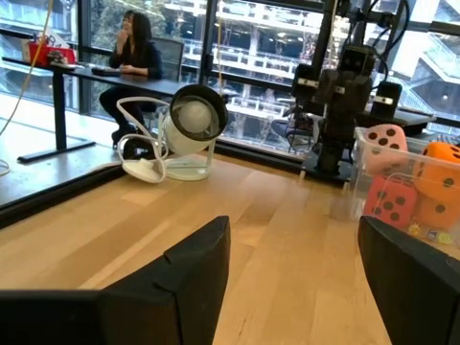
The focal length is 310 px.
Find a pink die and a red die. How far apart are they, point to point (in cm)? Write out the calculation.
Pink die: pixel (385, 154), depth ≈ 47.6 cm
Red die: pixel (393, 195), depth ≈ 49.7 cm
Difference across the image ≈ 6.7 cm
Depth difference = 49.7 - 47.6 = 2.1 cm
Straight-line distance = sqrt(difference across the image^2 + depth difference^2) = sqrt(6.7^2 + 2.1^2) = 7.0 cm
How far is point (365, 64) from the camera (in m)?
0.510
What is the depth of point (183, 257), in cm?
7.4
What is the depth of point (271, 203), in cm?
50.6
